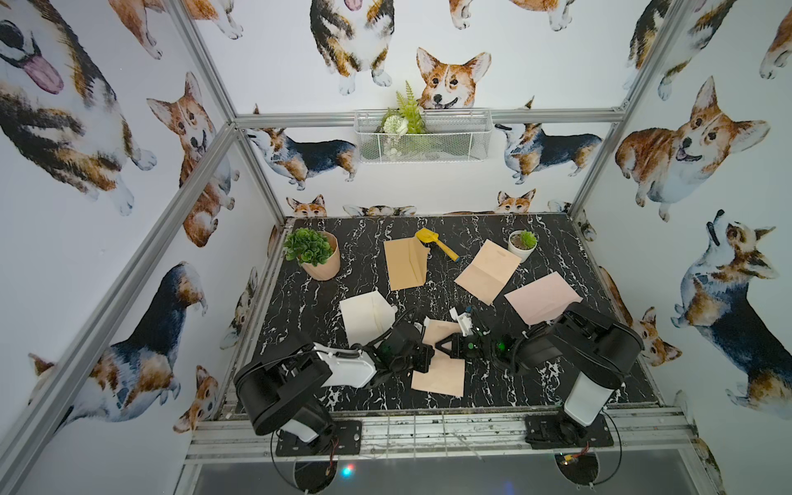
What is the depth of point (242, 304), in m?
0.991
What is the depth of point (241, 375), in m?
0.461
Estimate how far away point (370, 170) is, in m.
1.120
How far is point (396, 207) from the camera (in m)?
1.247
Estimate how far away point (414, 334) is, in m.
0.714
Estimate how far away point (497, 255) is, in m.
1.077
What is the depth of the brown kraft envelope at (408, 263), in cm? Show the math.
Actual size ≈ 14.8 cm
Opposite edges: (387, 266), (428, 260)
Size in the image = sqrt((428 - 387)^2 + (266 - 260)^2) = 41 px
Focal length ≈ 310 px
Distance from the camera = focal length * actual size / size in the image = 310 * 14.8 / 41 = 111.9 cm
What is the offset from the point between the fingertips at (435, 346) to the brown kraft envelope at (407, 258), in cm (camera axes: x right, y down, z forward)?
-8.8, -24.5, 20.5
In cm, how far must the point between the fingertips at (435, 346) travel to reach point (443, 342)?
3.7
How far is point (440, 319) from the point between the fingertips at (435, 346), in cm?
9.0
